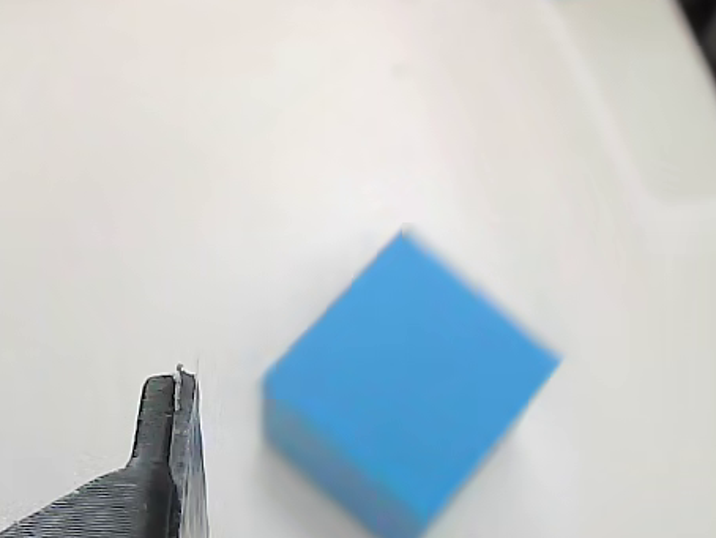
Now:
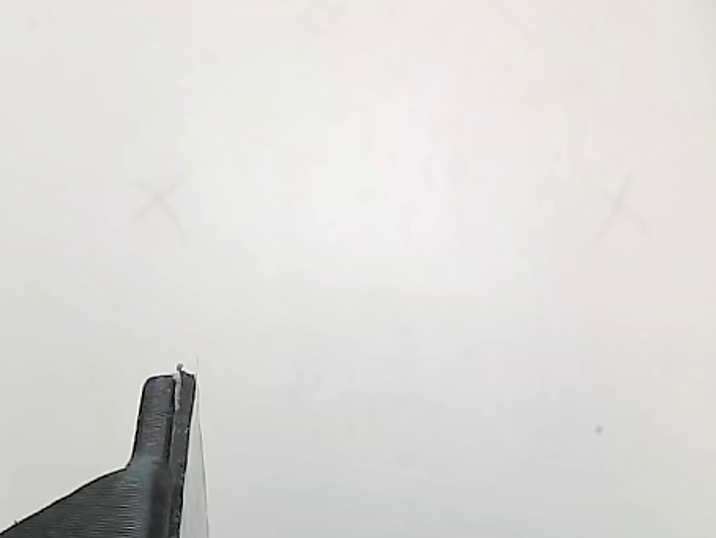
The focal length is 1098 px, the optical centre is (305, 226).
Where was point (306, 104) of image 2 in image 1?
[127, 377]
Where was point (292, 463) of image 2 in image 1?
out of view
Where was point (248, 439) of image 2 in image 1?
out of view
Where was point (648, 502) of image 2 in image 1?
out of view
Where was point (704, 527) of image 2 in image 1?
out of view
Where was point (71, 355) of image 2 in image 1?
out of view
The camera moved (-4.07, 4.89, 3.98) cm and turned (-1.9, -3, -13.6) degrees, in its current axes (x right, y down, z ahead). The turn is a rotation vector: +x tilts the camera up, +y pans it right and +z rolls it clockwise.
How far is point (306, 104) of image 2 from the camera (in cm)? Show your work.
In image 1: (127, 377)
Lens distortion: small
Without the rotation = (127, 377) rotated by (1.9, 3, 13.6) degrees = (160, 301)
Disparity in y = 301 - 104 = 197 px
Pixels from centre = 301 - 226 = 75 px
Depth = (focal length × move down - pixels from centre × move ahead) / disparity = (1098 × 4.89 - 75 × 3.98) / 197 = (5369.22 - 298.5) / 197 = 5070.72 / 197 = 25.7 cm
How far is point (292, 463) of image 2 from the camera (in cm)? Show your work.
In image 1: out of view, so can't triangulate
Depth by eye ≈ 22.1 cm
